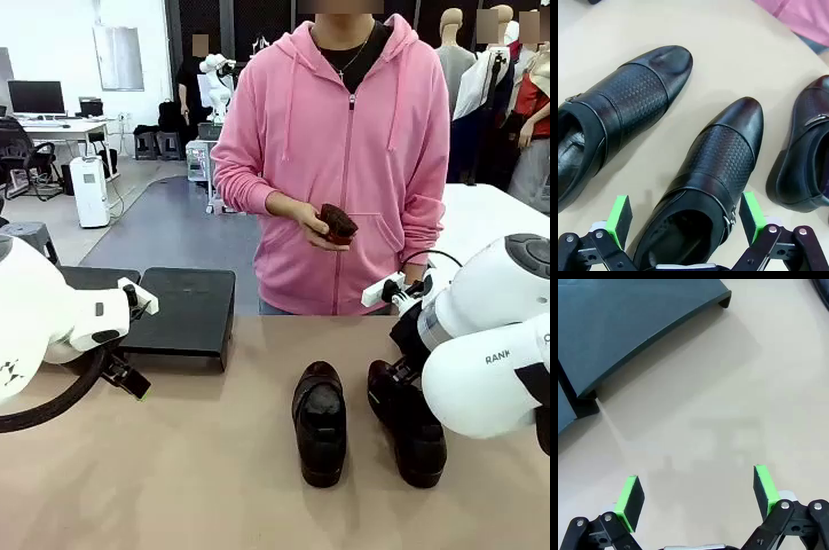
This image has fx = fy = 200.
Q: At what distance from the camera does the smoother shoe at pixel (812, 153) appear?
a: 32 centimetres
b: 46 centimetres
c: 21 centimetres
A: c: 21 centimetres
Q: What distance separates the point at (641, 244) from the camera?
a: 26 centimetres
b: 16 centimetres
A: b: 16 centimetres
Q: Which object, the point at (771, 101) or the point at (620, 135), has more distance to the camera?
a: the point at (771, 101)
b: the point at (620, 135)
A: a: the point at (771, 101)
Q: Depth to the textured shoe at pixel (716, 163), please.
a: 20 centimetres
b: 11 centimetres
A: a: 20 centimetres
